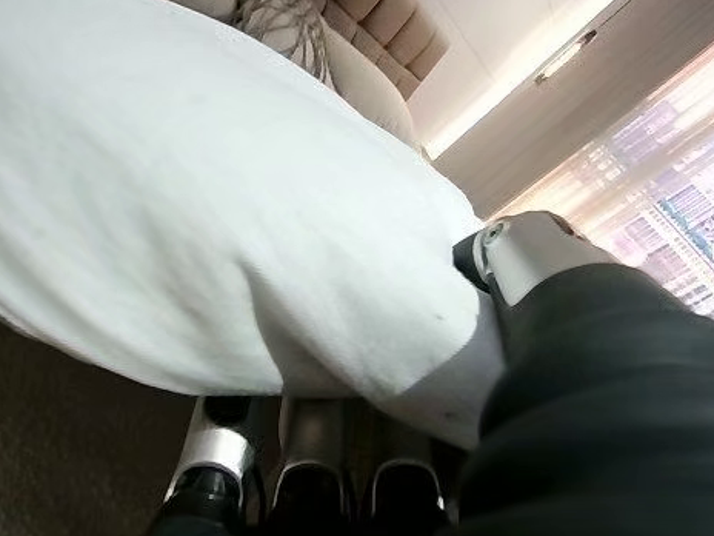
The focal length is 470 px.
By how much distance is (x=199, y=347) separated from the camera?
9.3 cm

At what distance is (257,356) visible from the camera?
0.307ft

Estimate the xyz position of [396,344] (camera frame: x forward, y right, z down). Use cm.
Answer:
(9.3, 0.8, 1.5)

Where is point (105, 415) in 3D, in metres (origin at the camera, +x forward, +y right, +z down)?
(0.344, -0.182, 0.106)

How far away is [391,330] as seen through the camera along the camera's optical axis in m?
0.092

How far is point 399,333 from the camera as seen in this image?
0.303 ft

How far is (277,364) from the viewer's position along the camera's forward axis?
3.72 inches

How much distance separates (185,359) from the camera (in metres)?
0.093

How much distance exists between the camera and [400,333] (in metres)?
0.092

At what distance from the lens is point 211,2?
44.49 inches

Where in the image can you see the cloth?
[146, 201]
